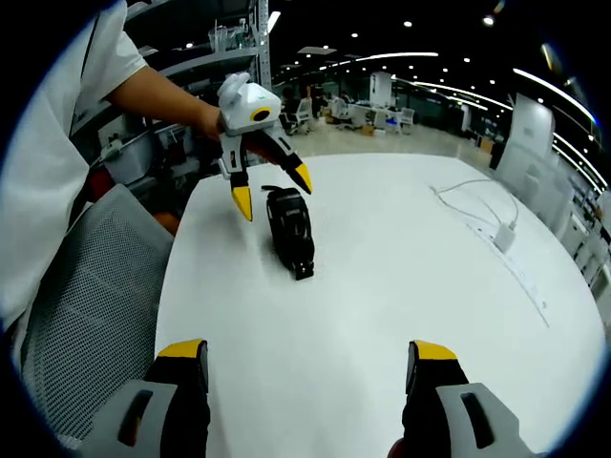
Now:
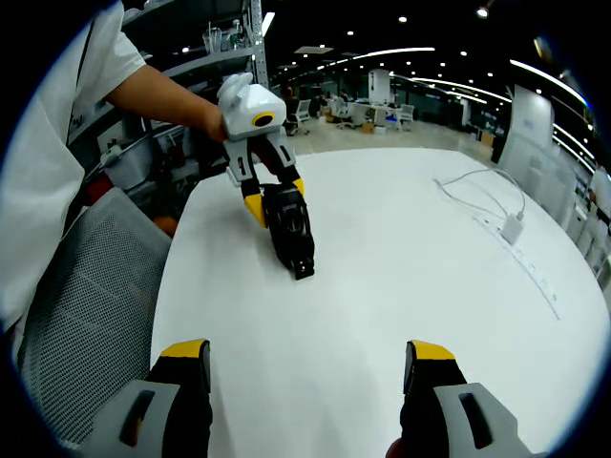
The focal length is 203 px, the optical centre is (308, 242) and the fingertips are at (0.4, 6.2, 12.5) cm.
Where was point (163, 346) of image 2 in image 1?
[162, 346]
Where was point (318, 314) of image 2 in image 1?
[316, 314]
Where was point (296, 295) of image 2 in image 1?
[295, 296]
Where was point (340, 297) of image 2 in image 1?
[337, 298]
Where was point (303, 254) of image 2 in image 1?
[304, 256]
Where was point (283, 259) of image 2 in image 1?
[284, 260]
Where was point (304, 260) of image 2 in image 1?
[304, 261]
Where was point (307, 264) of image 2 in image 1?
[307, 266]
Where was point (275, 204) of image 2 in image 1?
[278, 208]
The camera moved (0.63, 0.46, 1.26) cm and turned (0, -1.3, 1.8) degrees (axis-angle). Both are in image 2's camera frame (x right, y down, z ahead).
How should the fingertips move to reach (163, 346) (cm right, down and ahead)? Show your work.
In image 1: (162, 346)
Lens distortion: too large to triangulate
Depth ≈ 16.0 cm
Right of the camera ≈ -16.0 cm
Down from the camera ≈ 11.5 cm
Offset = (right, down, depth) - fingertips = (-16.0, 11.5, 16.0) - (0.4, 6.2, 12.5) = (-16.4, 5.3, 3.5) cm
Between the fingers? no
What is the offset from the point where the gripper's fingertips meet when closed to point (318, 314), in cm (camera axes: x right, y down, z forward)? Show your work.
In image 1: (316, 314)
Lens distortion: small
Corrected for the turn = (316, 314) rotated by (0, 1.3, -1.8) degrees = (323, 314)
Shift in x = 323 - 318 = 5 px, too small to triangulate
Depth ≈ 19.7 cm
Right of the camera ≈ 1.1 cm
Down from the camera ≈ 7.3 cm
Offset = (right, down, depth) - fingertips = (1.1, 7.3, 19.7) - (0.4, 6.2, 12.5) = (0.7, 1.1, 7.2) cm
Between the fingers? no
